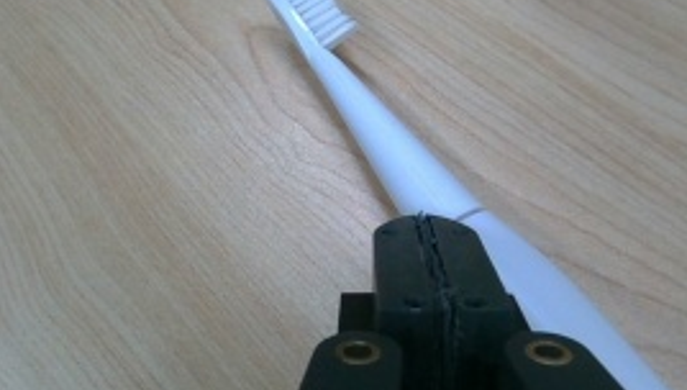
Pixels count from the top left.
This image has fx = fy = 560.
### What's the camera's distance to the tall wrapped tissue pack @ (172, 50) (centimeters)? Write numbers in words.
not visible

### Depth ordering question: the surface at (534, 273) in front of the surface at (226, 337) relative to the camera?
yes

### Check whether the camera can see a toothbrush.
yes

